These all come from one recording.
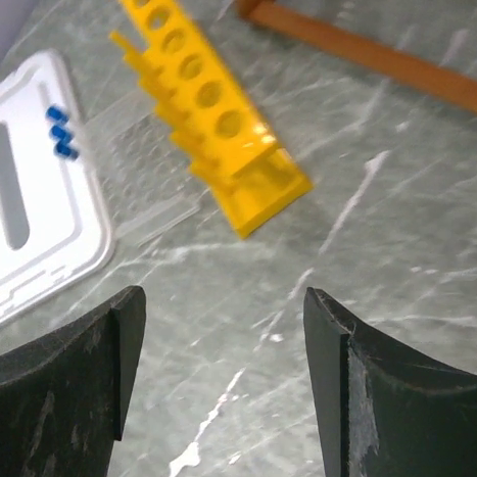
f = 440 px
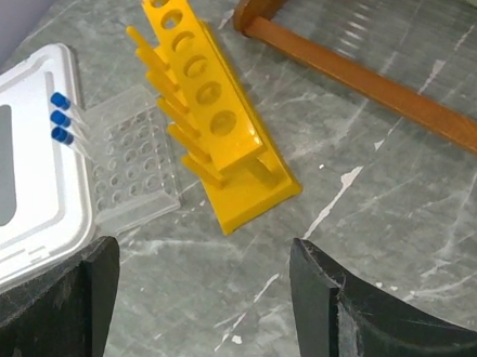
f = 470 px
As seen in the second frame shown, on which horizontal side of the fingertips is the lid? Left
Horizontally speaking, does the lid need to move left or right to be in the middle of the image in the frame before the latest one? Right
